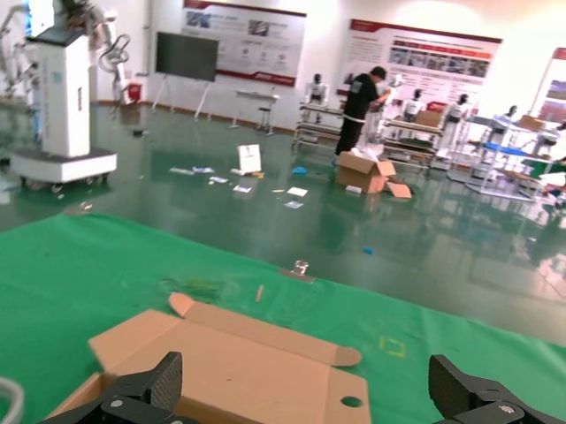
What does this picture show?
An open cardboard box sits on a green-covered table between two dark gripper parts, with a person, robotic equipment, posters and scattered litter in a large green-floored room behind it.

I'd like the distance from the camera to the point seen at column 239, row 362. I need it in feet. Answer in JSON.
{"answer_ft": 1.4}

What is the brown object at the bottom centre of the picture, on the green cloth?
It is an open cardboard box.

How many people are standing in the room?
There is one person standing in the room.

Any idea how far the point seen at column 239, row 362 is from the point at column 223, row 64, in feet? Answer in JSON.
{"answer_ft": 24.0}

